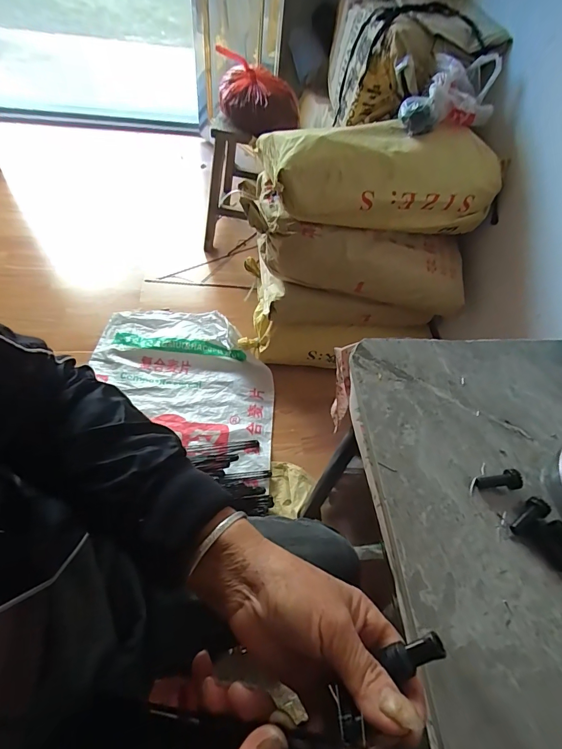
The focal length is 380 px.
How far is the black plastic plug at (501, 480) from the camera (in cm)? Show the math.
Edges: (474, 480), (522, 480)
Real size ≈ 4.4 cm
Size in pixels = 522 − 474 = 48 px
Depth = focal length × real size ÷ size in pixels = 380 × 4.4 ÷ 48 = 34.8 cm
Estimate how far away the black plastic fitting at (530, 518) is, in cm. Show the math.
Edges: (510, 530), (546, 502)
Real size ≈ 4.0 cm
Size in pixels = √((546 − 510)² + (530 − 502)²) = 46 px
Depth = focal length × real size ÷ size in pixels = 380 × 4.0 ÷ 46 = 33.0 cm
